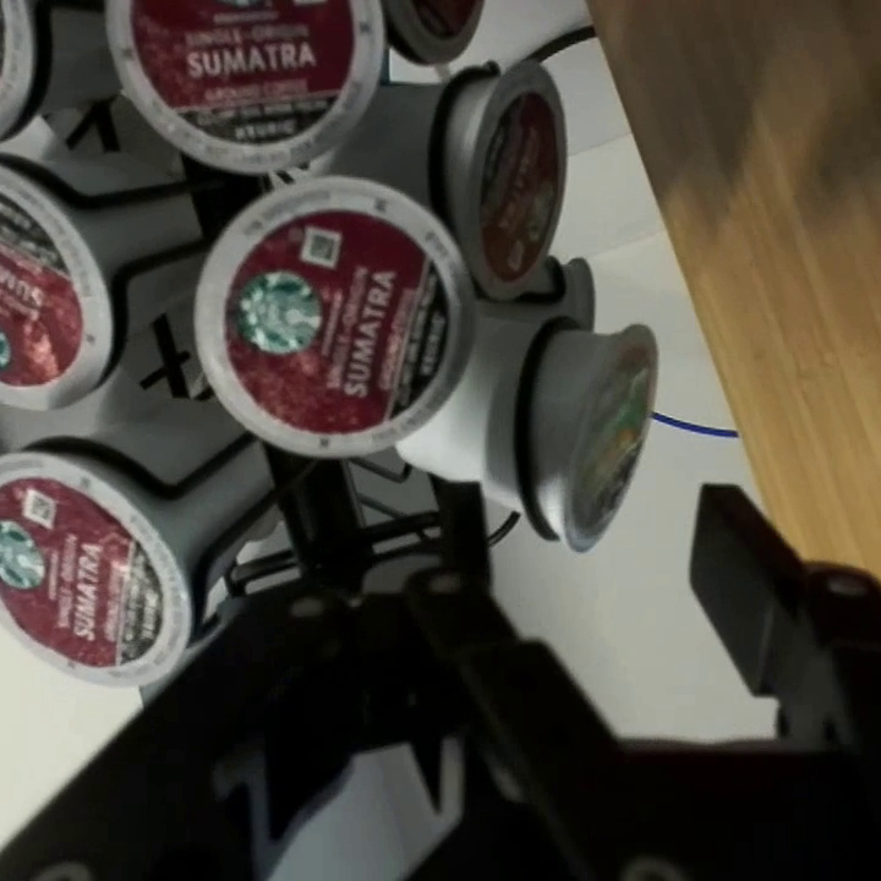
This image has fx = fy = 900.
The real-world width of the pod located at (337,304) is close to five centimetres.
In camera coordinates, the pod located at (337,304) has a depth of sixteen centimetres.
